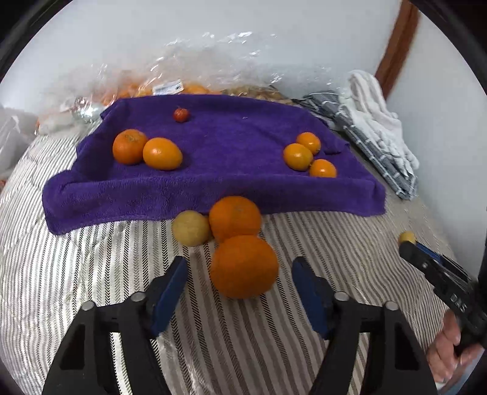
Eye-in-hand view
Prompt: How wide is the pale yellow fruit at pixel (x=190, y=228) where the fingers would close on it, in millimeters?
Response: approximately 27 mm

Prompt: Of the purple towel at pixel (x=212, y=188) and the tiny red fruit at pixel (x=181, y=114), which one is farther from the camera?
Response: the tiny red fruit

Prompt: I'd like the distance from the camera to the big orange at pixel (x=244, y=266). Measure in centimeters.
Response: approximately 9.7 cm

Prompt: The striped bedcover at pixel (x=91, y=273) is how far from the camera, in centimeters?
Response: approximately 10.1 cm

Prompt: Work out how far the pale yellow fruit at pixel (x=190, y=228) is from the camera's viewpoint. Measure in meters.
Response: approximately 0.123 m

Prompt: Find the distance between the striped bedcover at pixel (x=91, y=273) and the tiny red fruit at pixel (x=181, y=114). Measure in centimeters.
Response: approximately 22.7 cm

